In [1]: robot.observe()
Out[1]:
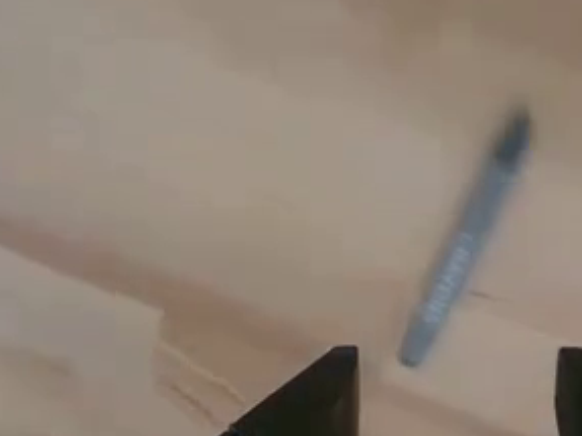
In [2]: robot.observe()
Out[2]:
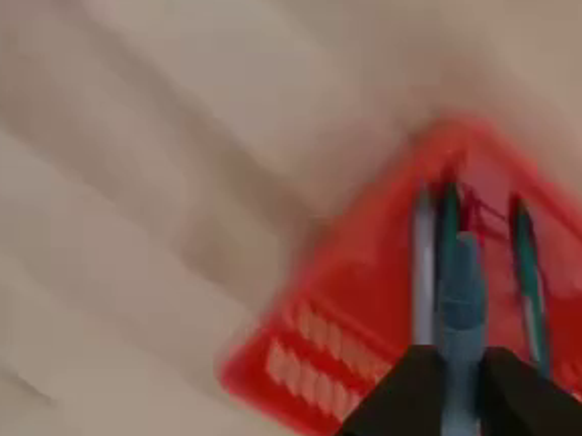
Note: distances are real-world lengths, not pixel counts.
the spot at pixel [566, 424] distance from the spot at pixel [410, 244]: 0.16 metres.
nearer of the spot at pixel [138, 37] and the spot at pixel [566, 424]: The spot at pixel [566, 424].
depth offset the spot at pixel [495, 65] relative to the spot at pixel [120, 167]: -0.03 metres.
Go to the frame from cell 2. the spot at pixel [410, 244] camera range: 0.23 metres.
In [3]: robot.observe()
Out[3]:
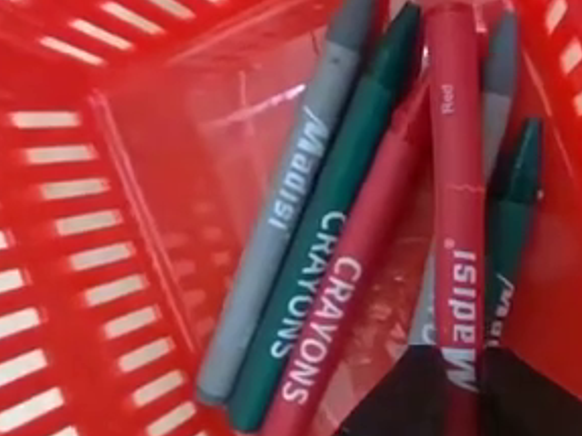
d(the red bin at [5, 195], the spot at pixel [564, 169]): 0.10 metres.
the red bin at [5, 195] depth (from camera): 0.12 metres.
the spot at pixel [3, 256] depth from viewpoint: 0.12 metres.
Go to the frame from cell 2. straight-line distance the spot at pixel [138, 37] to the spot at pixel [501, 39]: 0.11 metres.
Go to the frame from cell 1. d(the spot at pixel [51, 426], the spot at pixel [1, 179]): 0.11 metres.
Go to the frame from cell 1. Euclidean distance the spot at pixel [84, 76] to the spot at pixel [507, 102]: 0.12 metres.
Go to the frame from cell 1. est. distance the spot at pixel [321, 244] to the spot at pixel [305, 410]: 0.12 metres.
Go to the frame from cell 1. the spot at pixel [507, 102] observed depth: 0.16 metres.
